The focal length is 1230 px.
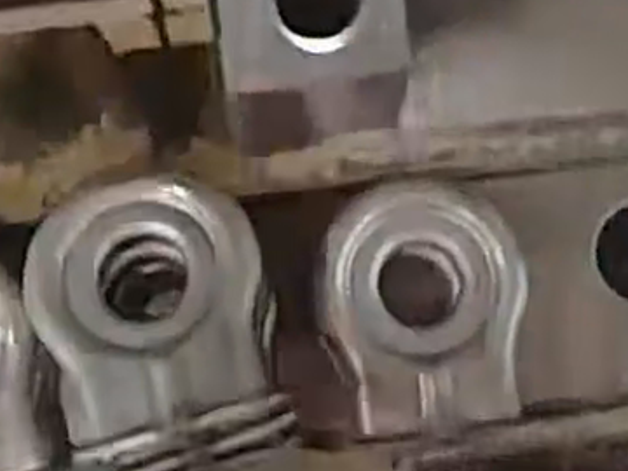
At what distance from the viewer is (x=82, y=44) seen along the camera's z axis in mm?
634

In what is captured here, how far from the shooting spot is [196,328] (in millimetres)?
507

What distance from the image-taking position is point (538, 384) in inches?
24.03

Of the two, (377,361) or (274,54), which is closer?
(274,54)

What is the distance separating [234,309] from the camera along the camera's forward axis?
0.510m

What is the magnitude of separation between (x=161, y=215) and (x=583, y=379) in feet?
0.745

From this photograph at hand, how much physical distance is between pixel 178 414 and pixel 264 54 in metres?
0.174

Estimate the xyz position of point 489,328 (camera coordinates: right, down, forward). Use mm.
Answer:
(80, 43, 557)

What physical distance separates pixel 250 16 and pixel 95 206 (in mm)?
166

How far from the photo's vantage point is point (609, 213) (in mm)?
600

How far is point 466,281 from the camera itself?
562mm

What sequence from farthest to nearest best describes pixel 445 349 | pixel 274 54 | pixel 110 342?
1. pixel 445 349
2. pixel 110 342
3. pixel 274 54

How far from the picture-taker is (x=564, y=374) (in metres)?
0.605

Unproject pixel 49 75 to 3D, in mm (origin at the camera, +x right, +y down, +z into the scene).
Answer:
(-131, -79, 623)

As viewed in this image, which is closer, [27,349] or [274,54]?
[274,54]

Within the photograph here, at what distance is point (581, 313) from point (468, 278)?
80 millimetres

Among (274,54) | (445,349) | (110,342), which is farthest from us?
(445,349)

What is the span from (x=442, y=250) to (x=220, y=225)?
0.110 m

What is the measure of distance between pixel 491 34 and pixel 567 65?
33mm

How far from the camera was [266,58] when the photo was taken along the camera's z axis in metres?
0.380

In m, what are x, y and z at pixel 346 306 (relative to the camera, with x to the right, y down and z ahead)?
(0.015, 0.032, 0.557)

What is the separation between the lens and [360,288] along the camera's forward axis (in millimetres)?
560

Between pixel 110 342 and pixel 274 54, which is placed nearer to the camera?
pixel 274 54
